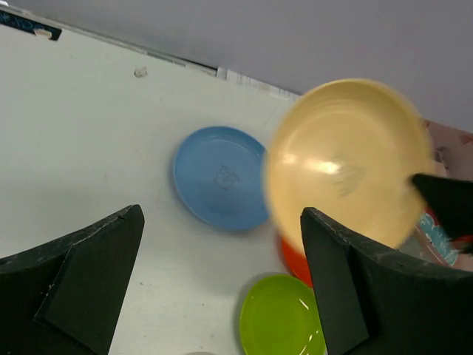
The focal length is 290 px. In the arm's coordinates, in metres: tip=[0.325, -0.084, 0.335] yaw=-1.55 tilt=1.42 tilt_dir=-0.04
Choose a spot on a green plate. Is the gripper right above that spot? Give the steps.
Green plate: pixel (279, 322)
Spot straight below the gripper: (141, 295)
Error right in the image ≈ 0.213 m
Error up in the image ≈ -0.027 m
Image right, in the arm's axes = (cos(yaw), sin(yaw)) = (cos(-1.55), sin(-1.55)) = (0.021, -1.000)
Image up, in the arm's axes = (-sin(yaw), cos(yaw)) = (1.000, 0.021)
Move = error right * image right + error up * image up = 0.213 * (0.021, -1.000) + (-0.027) * (1.000, 0.021) = (-0.023, -0.214) m
New position = tip + move = (0.325, -0.084) + (-0.023, -0.214) = (0.302, -0.298) m
Length of the move = sqrt((-0.023)^2 + (-0.214)^2) = 0.215 m
Lined up (within 0.02 m)? 0.215 >= 0.02, so no
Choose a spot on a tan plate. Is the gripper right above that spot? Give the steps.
Tan plate: pixel (347, 148)
Spot straight below the gripper: (141, 295)
Error right in the image ≈ 0.175 m
Error up in the image ≈ 0.135 m
Image right, in the arm's axes = (cos(yaw), sin(yaw)) = (cos(-1.55), sin(-1.55)) = (0.021, -1.000)
Image up, in the arm's axes = (-sin(yaw), cos(yaw)) = (1.000, 0.021)
Move = error right * image right + error up * image up = 0.175 * (0.021, -1.000) + 0.135 * (1.000, 0.021) = (0.139, -0.172) m
New position = tip + move = (0.325, -0.084) + (0.139, -0.172) = (0.464, -0.256) m
Length of the move = sqrt(0.139^2 + (-0.172)^2) = 0.221 m
Lined up (within 0.02 m)? 0.221 >= 0.02, so no
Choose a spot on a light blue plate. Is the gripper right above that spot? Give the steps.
Light blue plate: pixel (217, 166)
Spot straight below the gripper: (141, 295)
Error right in the image ≈ 0.098 m
Error up in the image ≈ 0.225 m
Image right, in the arm's axes = (cos(yaw), sin(yaw)) = (cos(-1.55), sin(-1.55)) = (0.021, -1.000)
Image up, in the arm's axes = (-sin(yaw), cos(yaw)) = (1.000, 0.021)
Move = error right * image right + error up * image up = 0.098 * (0.021, -1.000) + 0.225 * (1.000, 0.021) = (0.227, -0.093) m
New position = tip + move = (0.325, -0.084) + (0.227, -0.093) = (0.552, -0.177) m
Length of the move = sqrt(0.227^2 + (-0.093)^2) = 0.245 m
Lined up (within 0.02 m)? 0.245 >= 0.02, so no
